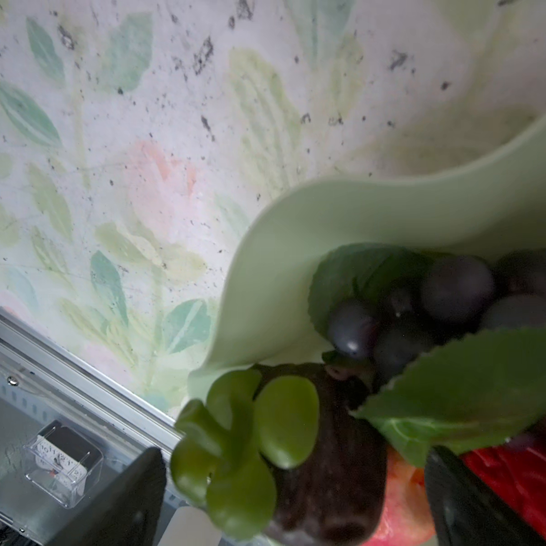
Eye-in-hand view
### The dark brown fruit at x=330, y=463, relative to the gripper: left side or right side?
Right.

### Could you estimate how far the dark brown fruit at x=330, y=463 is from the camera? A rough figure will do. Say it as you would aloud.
Eight centimetres.

